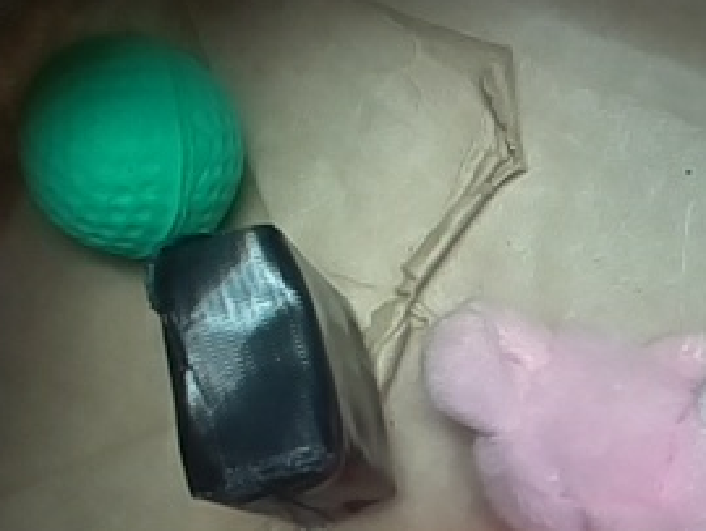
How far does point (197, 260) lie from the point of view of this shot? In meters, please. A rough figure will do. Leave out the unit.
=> 0.13
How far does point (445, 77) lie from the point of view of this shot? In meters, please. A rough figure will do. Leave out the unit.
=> 0.18
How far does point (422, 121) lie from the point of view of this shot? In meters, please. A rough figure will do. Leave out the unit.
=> 0.18
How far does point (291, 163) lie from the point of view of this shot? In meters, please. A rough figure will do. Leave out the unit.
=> 0.18
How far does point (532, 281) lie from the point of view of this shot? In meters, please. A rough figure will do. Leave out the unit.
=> 0.17
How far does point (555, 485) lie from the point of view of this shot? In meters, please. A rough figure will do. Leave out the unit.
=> 0.14
